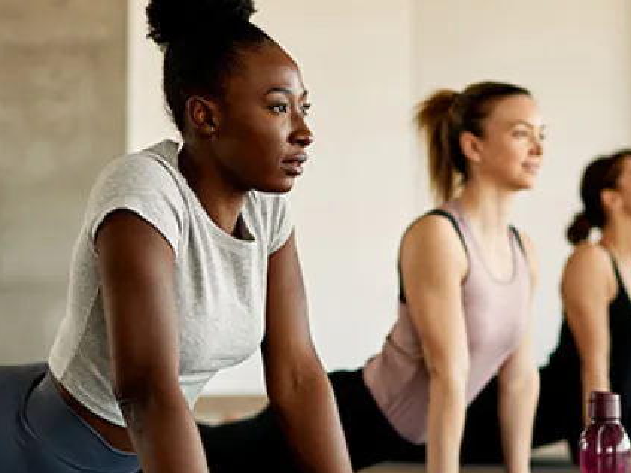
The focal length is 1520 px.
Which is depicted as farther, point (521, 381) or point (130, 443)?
point (521, 381)

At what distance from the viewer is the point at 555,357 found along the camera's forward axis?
12.5ft

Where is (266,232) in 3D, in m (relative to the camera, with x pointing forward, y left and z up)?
(1.78, 0.06, 0.01)

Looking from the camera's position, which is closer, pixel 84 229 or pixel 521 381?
pixel 84 229

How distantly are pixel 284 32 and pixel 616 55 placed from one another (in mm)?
1713

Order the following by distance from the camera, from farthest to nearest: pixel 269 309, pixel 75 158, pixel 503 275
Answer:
pixel 75 158 → pixel 503 275 → pixel 269 309

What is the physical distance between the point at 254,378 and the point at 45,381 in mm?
5000

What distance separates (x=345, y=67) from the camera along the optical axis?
6793 millimetres

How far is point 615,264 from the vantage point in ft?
12.2

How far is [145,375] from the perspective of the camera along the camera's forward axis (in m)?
1.55

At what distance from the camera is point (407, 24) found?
6962mm

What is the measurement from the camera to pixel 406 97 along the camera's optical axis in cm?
695

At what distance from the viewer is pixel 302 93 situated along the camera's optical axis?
5.71 feet

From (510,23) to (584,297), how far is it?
3837mm

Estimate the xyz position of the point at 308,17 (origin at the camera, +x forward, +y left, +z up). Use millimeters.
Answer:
(6739, 33, 972)

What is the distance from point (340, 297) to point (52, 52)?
5.40ft

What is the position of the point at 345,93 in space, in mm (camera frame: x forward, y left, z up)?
(6805, -134, 642)

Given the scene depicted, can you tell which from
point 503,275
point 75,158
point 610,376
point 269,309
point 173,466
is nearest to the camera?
point 173,466

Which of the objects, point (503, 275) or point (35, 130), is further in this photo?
point (35, 130)

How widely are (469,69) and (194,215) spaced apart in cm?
562

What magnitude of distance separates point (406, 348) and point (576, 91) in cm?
444

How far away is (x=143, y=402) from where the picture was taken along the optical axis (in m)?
1.55

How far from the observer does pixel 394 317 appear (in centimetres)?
694
